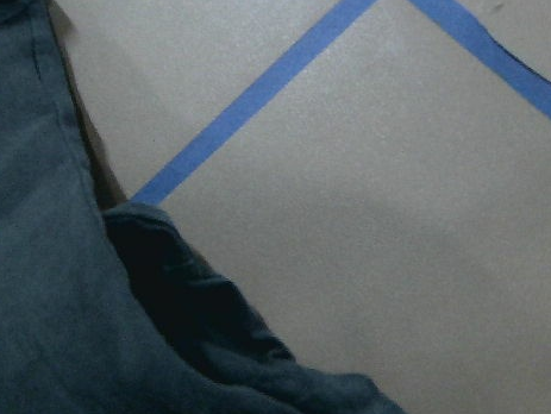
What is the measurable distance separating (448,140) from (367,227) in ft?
0.124

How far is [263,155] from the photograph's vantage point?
196 millimetres

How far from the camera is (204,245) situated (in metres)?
0.196

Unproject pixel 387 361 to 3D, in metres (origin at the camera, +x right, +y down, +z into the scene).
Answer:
(0.034, 0.046, 0.168)

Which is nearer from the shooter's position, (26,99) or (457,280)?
(457,280)

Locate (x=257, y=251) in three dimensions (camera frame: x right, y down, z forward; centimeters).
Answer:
(-0.6, 1.5, 18.9)

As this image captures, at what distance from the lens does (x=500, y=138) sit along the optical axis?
0.558 ft

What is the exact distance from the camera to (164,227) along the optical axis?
183 millimetres

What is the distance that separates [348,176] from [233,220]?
0.141ft

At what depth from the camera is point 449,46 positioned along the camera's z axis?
0.181 metres

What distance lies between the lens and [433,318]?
0.545 ft

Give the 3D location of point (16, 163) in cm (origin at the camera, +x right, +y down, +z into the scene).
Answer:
(-9.2, -1.5, 19.3)

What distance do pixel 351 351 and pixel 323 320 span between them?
0.013m

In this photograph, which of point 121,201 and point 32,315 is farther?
point 121,201

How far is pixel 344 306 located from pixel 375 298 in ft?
0.033

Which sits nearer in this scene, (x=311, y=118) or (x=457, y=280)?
(x=457, y=280)

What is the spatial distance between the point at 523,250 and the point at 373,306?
47mm

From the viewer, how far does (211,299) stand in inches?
7.09

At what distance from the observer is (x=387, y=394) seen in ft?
0.545

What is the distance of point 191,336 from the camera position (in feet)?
0.581

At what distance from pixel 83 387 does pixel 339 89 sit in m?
0.125
